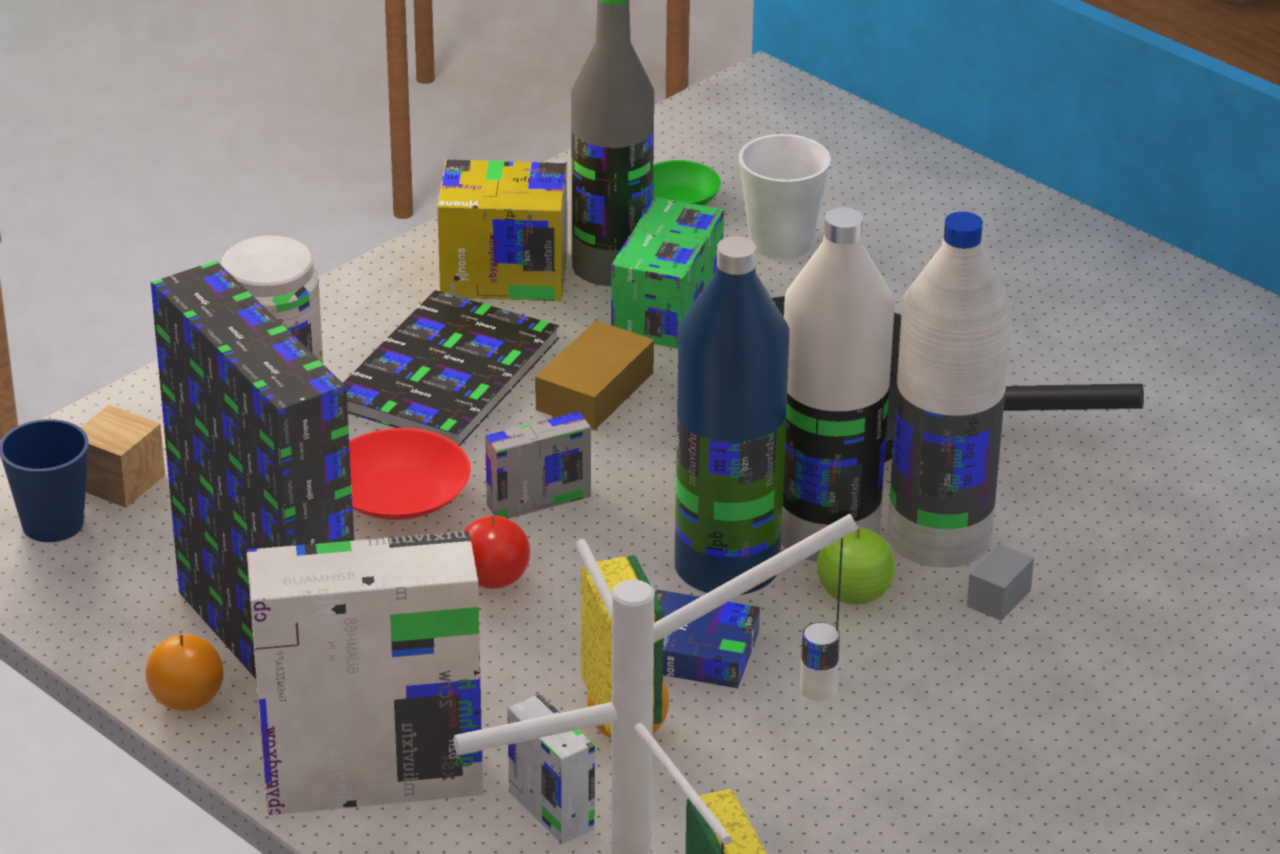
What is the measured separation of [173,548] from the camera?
2.777m

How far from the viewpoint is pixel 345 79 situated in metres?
4.992

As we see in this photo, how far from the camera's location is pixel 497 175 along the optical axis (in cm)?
307.5

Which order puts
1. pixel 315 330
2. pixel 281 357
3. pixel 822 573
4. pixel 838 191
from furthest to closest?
pixel 838 191
pixel 315 330
pixel 822 573
pixel 281 357

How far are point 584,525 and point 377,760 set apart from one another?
384mm

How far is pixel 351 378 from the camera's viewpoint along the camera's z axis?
9.697 ft

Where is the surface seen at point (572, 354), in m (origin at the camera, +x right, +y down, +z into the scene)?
(-0.060, -0.064, 2.951)

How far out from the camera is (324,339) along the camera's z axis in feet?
9.943

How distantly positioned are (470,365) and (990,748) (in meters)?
0.652

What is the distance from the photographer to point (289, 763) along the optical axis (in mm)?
2484

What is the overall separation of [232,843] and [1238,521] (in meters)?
1.306

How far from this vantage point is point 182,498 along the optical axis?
2.647 metres

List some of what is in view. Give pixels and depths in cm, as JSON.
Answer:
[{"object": "box", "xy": [538, 465], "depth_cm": 279.5}]

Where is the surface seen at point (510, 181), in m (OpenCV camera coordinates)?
(-0.119, -0.226, 3.067)

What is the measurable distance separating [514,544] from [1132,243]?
0.785 meters

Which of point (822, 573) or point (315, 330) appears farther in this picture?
point (315, 330)

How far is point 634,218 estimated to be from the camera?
120.86 inches

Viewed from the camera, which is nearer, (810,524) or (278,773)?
(278,773)
